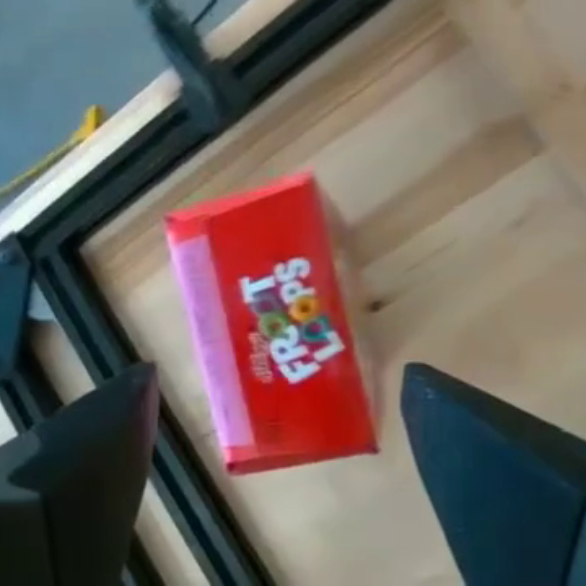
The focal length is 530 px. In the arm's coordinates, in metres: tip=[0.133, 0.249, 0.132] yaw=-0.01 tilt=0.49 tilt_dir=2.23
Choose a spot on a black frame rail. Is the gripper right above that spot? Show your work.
Black frame rail: pixel (93, 316)
Going straight down, the gripper lands at: (307, 377)
Offset right in the picture ~ -0.131 m
Offset up in the picture ~ 0.014 m
Picture right, in the arm's axes = (cos(yaw), sin(yaw)) = (cos(-0.01), sin(-0.01)) = (1.000, -0.010)
Picture up, in the arm's axes = (-sin(yaw), cos(yaw)) = (0.010, 1.000)
Move = offset right * picture right + offset up * picture up = -0.131 * (1.000, -0.010) + 0.014 * (0.010, 1.000) = (-0.131, 0.015) m
Target = tip + move = (0.133, 0.249) + (-0.131, 0.015) = (0.002, 0.264) m
Distance to move = sqrt((-0.131)**2 + 0.015**2) = 0.132 m
Lined up (within 0.02 m)? 0.132 >= 0.02, so no
